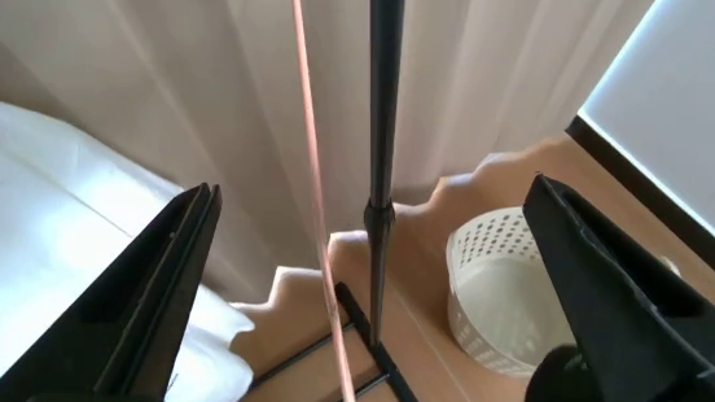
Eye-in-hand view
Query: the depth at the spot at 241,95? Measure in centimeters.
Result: 61.0 cm
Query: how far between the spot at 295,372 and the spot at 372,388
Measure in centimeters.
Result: 21.0 cm
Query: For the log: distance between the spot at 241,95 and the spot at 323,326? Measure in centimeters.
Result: 78.1 cm
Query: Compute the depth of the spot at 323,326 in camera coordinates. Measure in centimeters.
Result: 119.9 cm
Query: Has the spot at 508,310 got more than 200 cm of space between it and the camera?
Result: no
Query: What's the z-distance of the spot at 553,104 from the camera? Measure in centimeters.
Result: 128.8 cm
